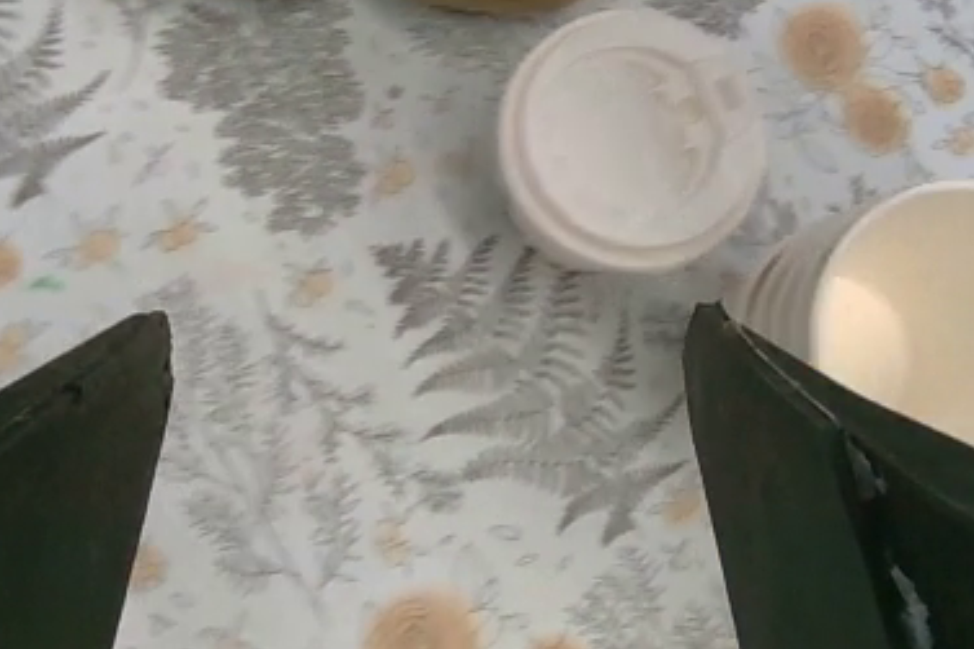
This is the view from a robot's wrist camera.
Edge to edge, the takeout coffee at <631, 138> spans 3.4 inches.
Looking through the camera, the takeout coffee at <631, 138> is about 13.0 inches away.
